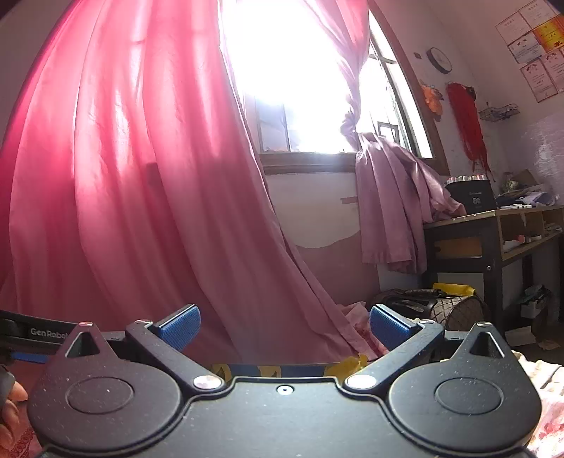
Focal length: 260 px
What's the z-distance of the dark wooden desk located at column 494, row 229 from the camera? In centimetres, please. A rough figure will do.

59 cm

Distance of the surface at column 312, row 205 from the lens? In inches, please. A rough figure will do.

33 in

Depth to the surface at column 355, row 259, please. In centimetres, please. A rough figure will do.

87 cm

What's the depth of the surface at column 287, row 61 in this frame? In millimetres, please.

900 mm

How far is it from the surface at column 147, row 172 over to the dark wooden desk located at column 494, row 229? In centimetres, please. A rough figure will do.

103 cm

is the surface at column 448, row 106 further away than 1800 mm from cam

No

